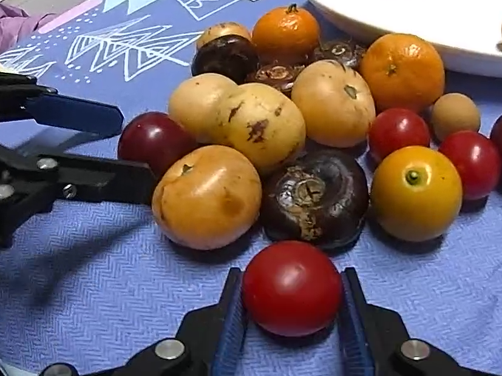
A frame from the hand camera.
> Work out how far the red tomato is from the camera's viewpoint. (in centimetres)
10.0
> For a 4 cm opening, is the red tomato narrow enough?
Yes.
